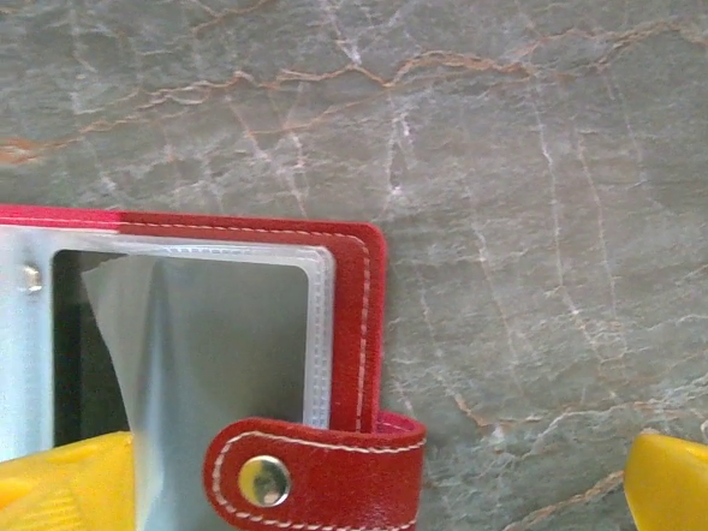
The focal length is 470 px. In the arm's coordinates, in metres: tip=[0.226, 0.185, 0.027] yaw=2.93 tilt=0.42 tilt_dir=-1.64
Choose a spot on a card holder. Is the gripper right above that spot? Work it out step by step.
Card holder: pixel (354, 471)
Going straight down, the gripper lands at: (391, 457)
Offset right in the image: about -0.007 m
Offset up in the image: about 0.000 m
Image right, in the arm's axes = (cos(yaw), sin(yaw)) = (cos(2.93), sin(2.93)) = (-0.978, 0.210)
Image up, in the arm's axes = (-sin(yaw), cos(yaw)) = (-0.210, -0.978)
Move = offset right * image right + offset up * image up = -0.007 * (-0.978, 0.210) + 0.000 * (-0.210, -0.978) = (0.007, -0.001) m
Target = tip + move = (0.226, 0.185) + (0.007, -0.001) = (0.233, 0.184) m
Length of the move = sqrt(0.007^2 + (-0.001)^2) = 0.007 m
Lined up (within 0.02 m)? 0.007 < 0.02, so yes
